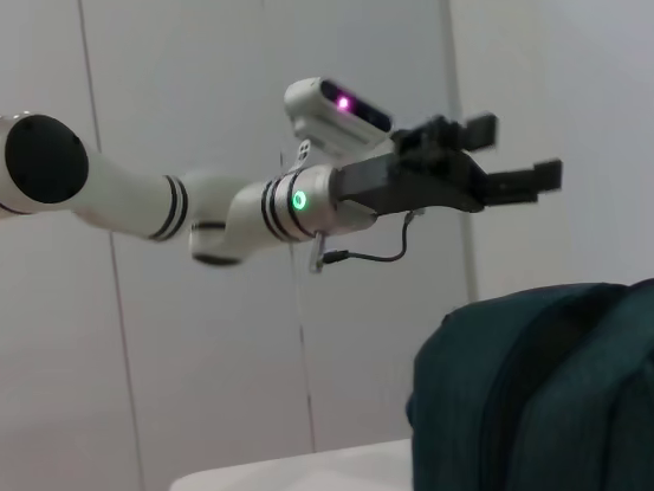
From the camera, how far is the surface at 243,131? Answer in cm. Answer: Depth: 138.2 cm.
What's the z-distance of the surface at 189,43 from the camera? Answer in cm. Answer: The camera is 136.5 cm from the surface at 189,43.
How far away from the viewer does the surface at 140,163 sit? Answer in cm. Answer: The depth is 139.2 cm.
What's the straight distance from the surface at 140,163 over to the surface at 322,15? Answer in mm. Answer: The distance is about 449 mm.
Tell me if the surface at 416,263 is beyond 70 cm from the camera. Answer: yep
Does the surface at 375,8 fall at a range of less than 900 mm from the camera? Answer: nope
